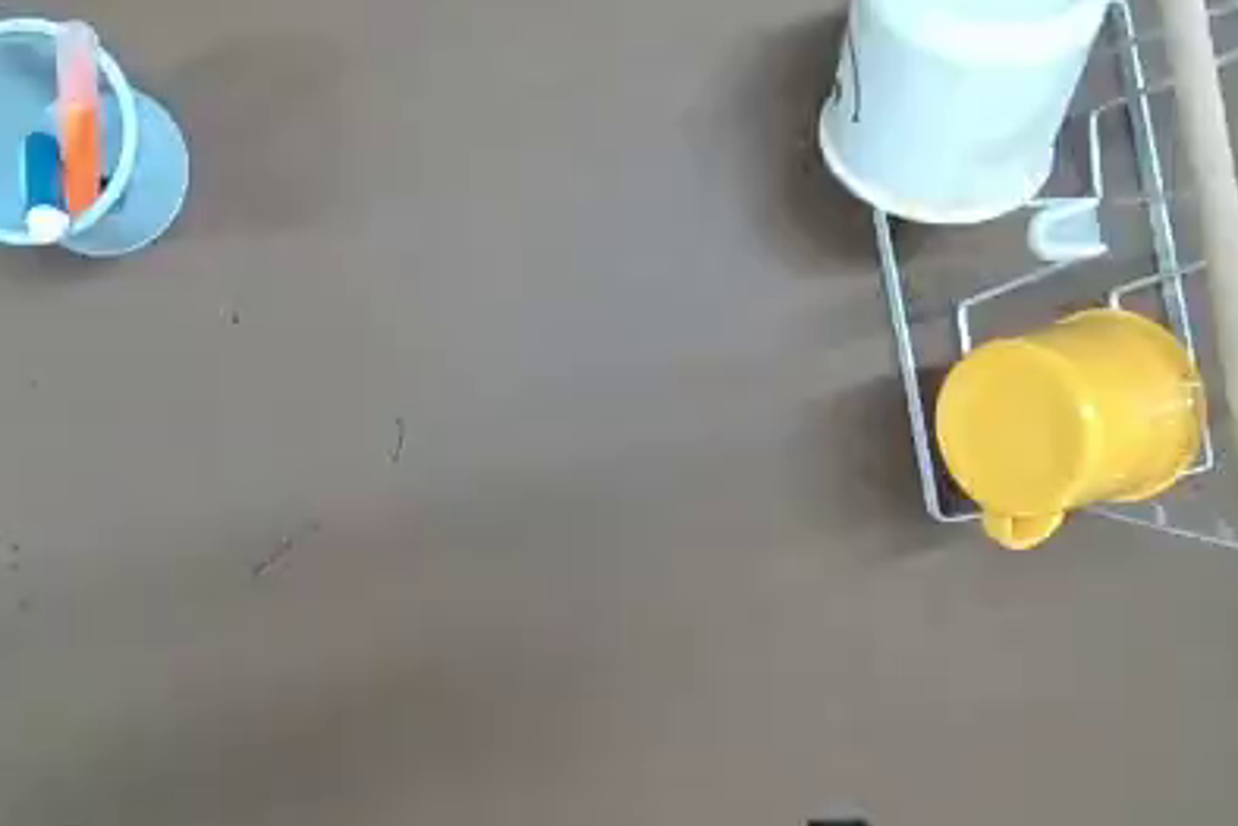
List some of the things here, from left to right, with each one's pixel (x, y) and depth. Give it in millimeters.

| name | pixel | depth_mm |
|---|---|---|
| blue marker | [42, 177] | 514 |
| orange marker | [76, 48] | 464 |
| yellow mug | [1104, 403] | 424 |

